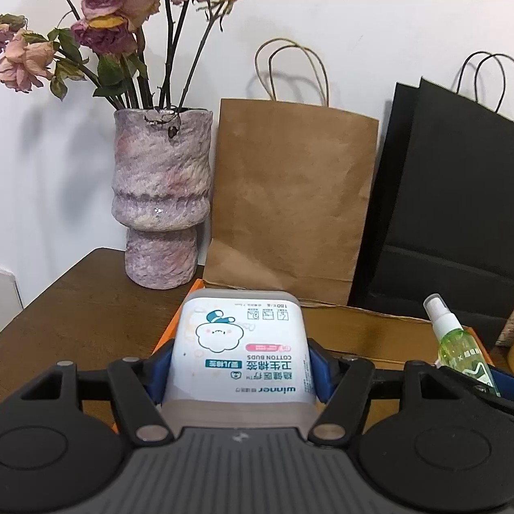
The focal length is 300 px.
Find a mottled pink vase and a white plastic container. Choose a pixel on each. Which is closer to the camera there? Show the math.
Mottled pink vase: at (163, 176), depth ≈ 32.5 cm
White plastic container: at (239, 370), depth ≈ 11.5 cm
Depths: 11.5 < 32.5
Closer to the camera: white plastic container
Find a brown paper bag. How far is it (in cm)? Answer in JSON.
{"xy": [294, 171], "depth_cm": 35.5}
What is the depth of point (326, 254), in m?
0.381
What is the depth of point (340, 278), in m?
0.391
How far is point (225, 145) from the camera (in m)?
0.374
